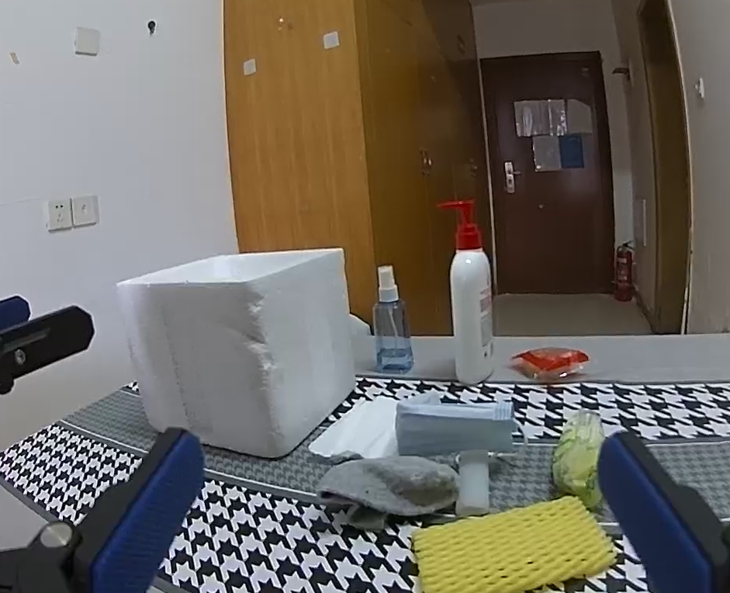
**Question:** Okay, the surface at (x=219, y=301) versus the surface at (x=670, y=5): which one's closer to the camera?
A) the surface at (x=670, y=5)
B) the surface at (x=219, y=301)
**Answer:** B) the surface at (x=219, y=301)

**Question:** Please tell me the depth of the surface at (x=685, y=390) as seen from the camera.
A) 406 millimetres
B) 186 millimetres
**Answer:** A) 406 millimetres

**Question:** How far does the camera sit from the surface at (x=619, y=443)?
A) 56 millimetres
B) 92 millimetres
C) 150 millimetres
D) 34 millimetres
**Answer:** B) 92 millimetres

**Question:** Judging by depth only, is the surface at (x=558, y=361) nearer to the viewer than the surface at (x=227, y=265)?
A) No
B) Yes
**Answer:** B) Yes

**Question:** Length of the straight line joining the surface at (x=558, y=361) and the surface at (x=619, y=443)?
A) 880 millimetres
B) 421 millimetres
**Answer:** B) 421 millimetres

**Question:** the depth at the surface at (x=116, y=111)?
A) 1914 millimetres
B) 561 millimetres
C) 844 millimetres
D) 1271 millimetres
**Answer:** D) 1271 millimetres

